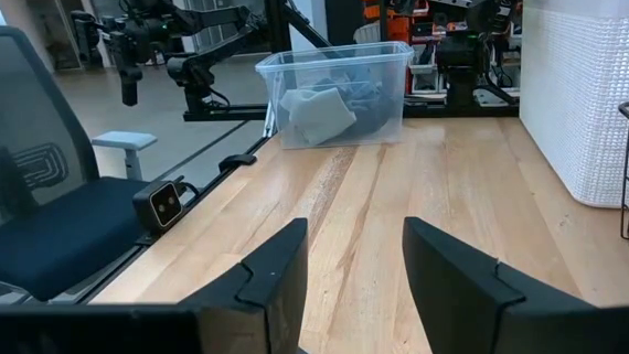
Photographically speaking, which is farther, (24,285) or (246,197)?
(24,285)

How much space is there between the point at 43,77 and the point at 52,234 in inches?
22.08

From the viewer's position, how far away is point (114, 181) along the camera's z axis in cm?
137.3

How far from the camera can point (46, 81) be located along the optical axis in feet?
4.054

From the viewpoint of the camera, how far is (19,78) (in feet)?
3.872

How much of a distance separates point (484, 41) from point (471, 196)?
0.352 metres

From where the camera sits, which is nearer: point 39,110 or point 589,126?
point 589,126

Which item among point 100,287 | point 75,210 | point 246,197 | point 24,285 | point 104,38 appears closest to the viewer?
point 100,287

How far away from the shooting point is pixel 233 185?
0.519 metres

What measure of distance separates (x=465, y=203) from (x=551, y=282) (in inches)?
5.41

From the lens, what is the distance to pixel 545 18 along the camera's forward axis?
45.8cm

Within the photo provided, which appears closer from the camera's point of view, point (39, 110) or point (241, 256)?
point (241, 256)

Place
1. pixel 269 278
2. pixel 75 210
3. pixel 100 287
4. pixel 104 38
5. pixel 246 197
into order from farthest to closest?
pixel 75 210
pixel 104 38
pixel 246 197
pixel 100 287
pixel 269 278

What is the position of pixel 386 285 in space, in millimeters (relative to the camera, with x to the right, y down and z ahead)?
(62, 93, 306)

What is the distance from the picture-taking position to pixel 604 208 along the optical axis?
370 mm

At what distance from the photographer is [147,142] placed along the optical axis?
51.08 inches

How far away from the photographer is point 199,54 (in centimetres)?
81.8

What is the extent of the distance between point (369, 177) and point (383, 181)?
0.026 meters

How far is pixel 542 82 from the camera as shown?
0.486 m

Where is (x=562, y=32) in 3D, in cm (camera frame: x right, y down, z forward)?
(28.8, -16.8, 40.2)

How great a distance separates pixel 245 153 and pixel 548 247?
0.469 m

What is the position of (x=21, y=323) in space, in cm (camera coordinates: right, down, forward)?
(-2.9, 1.4, 3.5)

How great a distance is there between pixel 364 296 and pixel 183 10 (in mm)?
754
